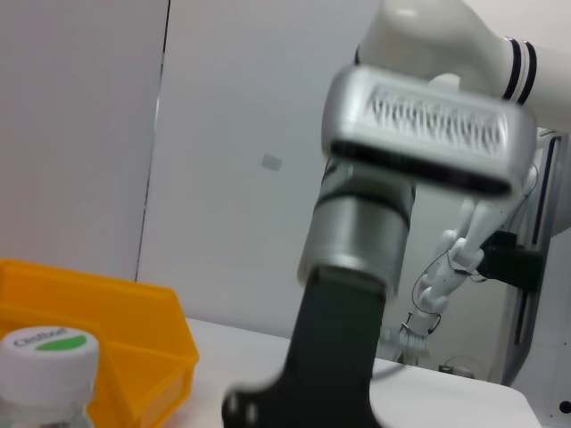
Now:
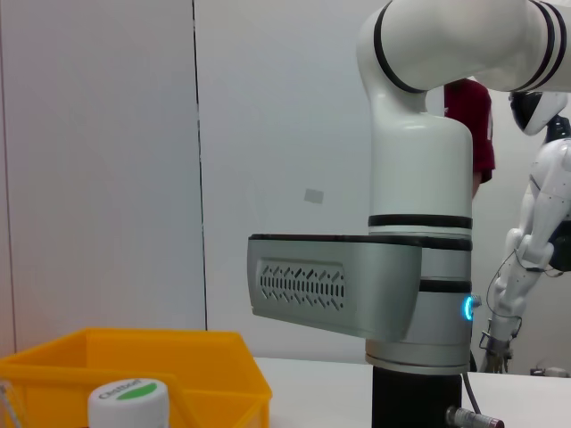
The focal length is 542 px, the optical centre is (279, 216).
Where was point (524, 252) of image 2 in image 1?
[455, 254]
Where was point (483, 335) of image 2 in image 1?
[401, 326]
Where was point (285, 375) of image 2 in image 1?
[212, 340]
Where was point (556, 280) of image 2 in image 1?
[479, 286]
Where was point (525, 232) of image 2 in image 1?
[460, 235]
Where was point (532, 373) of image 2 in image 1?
[440, 369]
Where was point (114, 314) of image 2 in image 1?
[39, 249]
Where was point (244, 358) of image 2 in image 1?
[176, 317]
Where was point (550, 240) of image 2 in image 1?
[481, 246]
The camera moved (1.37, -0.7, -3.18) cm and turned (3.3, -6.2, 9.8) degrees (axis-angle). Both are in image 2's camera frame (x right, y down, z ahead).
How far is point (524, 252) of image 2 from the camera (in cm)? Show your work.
Match in image 1: (455, 254)
Lens distortion: small
Corrected for the turn = (455, 254) rotated by (-3.3, 6.2, -9.8) degrees = (530, 251)
Disparity in x = 530 - 524 = 6 px, too small to triangulate
Depth: about 182.5 cm
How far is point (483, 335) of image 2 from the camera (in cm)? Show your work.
Match in image 1: (401, 326)
Lens distortion: small
Corrected for the turn = (401, 326) rotated by (-3.3, 6.2, -9.8) degrees = (487, 334)
Disparity in x = 487 - 483 = 4 px, too small to triangulate
Depth: about 203.8 cm
